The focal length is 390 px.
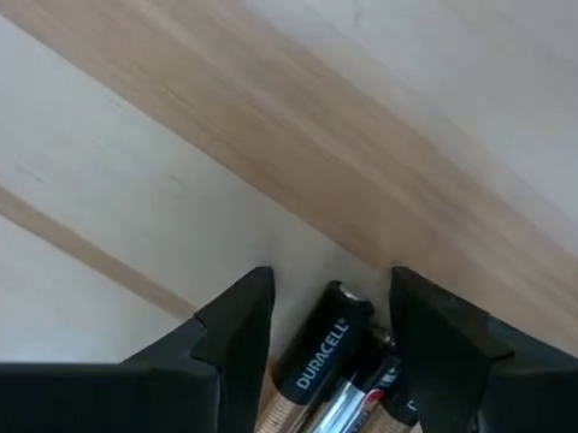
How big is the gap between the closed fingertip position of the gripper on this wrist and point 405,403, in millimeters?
43

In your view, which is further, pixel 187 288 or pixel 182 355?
pixel 187 288

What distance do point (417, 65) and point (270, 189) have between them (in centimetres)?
4.7

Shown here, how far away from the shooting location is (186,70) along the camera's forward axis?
0.302ft

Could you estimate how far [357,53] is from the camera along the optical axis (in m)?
0.092

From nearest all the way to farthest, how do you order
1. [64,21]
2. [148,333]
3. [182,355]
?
[182,355], [64,21], [148,333]

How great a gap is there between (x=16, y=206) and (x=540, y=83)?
0.444 ft

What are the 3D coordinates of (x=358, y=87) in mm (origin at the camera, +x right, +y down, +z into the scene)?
(17, -31, 94)

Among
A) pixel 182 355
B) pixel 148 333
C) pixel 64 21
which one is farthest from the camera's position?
pixel 148 333

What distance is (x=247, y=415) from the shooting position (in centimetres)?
8.3

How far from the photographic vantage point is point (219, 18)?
0.089 meters

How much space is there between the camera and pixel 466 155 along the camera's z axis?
0.327 feet

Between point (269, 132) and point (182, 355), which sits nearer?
point (182, 355)

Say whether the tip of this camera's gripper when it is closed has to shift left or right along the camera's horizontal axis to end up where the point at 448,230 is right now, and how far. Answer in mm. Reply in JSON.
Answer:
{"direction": "right", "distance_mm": 33}

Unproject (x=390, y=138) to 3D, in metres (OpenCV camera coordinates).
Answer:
(0.025, -0.019, 0.098)

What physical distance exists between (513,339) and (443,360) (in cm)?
1.4

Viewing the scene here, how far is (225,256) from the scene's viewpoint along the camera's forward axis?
106mm

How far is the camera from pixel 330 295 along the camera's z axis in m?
0.106

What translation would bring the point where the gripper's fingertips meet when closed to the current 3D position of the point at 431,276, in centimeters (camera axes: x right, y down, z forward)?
(2.9, -0.2, 0.0)

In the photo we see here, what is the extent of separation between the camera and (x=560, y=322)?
0.115m

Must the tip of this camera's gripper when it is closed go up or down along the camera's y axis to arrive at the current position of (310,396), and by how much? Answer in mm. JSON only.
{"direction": "down", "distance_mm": 31}

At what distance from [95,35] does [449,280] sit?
110 mm

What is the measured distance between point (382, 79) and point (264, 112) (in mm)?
29

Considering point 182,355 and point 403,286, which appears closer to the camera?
point 182,355

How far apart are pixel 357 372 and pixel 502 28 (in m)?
0.095

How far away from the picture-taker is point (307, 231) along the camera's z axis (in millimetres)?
104

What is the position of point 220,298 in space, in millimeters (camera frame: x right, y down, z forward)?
(-15, 18, 84)
